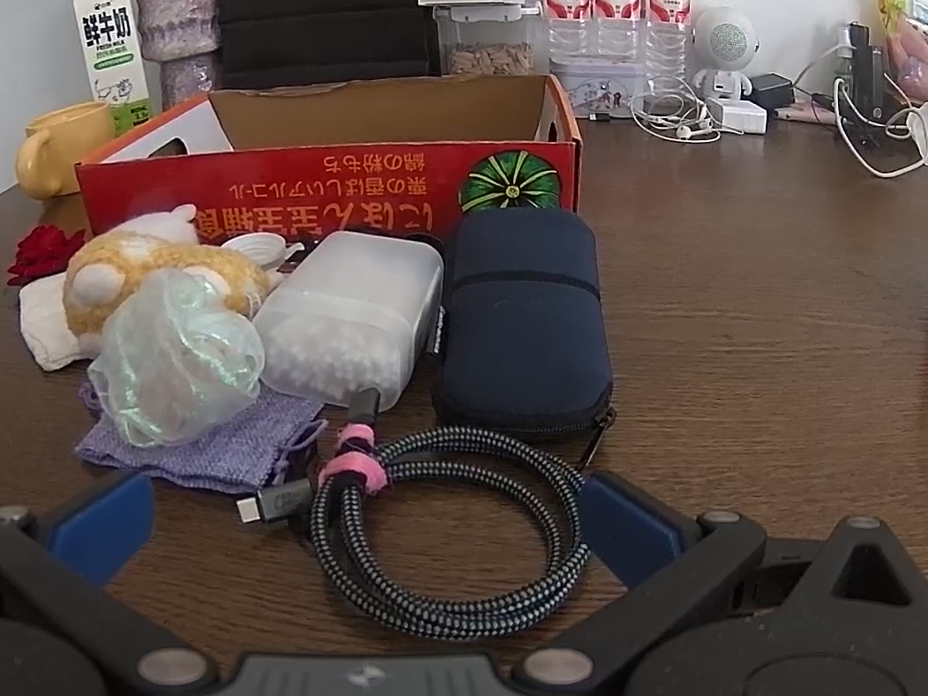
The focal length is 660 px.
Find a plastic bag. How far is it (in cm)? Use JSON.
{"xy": [178, 365], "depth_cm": 22.5}
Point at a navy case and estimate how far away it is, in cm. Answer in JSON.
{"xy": [521, 345], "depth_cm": 24.9}
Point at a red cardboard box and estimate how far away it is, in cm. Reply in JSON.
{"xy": [408, 153], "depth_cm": 36.2}
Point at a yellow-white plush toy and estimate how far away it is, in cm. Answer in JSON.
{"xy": [114, 261], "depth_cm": 28.7}
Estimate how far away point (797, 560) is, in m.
0.075
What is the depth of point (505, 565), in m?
0.196
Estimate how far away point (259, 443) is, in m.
0.244
